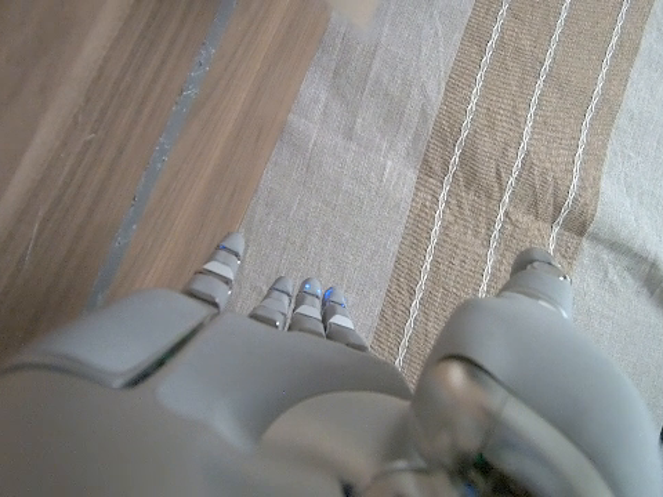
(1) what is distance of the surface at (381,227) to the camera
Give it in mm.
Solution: 506 mm
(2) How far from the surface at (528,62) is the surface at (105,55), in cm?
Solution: 63.0 cm
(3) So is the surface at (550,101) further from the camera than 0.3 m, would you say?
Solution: yes
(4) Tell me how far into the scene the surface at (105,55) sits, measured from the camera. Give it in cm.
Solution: 17.0 cm
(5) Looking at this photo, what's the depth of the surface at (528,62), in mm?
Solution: 531 mm
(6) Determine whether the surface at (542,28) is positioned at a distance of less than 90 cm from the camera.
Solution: yes
